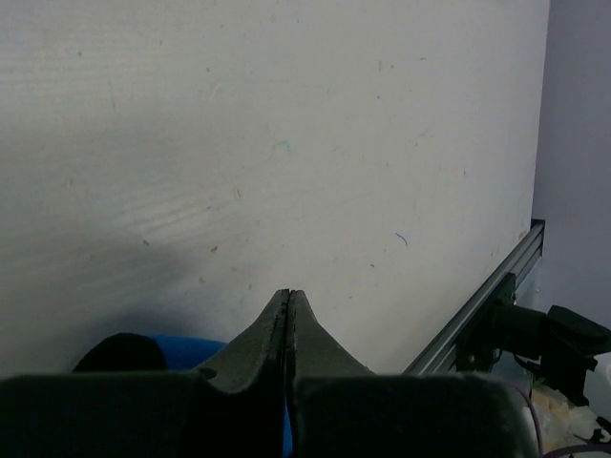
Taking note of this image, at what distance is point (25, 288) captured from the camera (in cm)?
12.4

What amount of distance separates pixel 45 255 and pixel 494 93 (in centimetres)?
45.2

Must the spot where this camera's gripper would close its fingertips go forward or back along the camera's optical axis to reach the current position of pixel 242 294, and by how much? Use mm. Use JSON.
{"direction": "forward", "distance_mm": 45}

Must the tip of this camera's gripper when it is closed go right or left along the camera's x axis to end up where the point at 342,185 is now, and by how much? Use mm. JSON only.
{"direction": "right", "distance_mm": 28}

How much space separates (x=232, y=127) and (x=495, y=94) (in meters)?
0.368

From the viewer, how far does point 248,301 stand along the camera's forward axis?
198mm

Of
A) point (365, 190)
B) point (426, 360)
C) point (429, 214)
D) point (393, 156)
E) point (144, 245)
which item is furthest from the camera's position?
point (426, 360)

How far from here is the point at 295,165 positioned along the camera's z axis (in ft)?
0.681

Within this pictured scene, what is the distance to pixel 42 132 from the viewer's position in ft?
0.396

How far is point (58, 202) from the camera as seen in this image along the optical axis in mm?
127

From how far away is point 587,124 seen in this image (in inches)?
23.47

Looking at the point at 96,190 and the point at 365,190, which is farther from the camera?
the point at 365,190

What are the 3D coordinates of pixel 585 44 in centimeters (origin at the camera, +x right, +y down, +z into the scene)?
(41.9, -28.7, 56.4)

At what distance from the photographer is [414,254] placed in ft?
1.090

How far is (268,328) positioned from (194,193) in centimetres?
8.7

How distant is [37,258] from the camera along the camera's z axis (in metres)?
0.125

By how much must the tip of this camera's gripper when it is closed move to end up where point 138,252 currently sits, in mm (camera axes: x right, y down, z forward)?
(-62, -16, 2)

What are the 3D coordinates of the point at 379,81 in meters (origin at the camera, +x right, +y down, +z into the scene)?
(0.047, -0.103, 0.255)

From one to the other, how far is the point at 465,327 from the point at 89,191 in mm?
435

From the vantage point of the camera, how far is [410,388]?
1.28 inches

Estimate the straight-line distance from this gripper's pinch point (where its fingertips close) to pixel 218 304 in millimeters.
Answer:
53

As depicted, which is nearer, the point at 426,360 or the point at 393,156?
the point at 393,156

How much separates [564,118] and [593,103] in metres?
0.042

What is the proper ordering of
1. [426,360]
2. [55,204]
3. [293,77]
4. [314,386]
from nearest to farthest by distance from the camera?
[314,386] < [55,204] < [293,77] < [426,360]

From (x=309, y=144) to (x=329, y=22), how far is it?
0.071 metres

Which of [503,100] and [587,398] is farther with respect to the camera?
[503,100]

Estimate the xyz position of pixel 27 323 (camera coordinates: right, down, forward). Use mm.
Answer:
(-97, 31, 126)
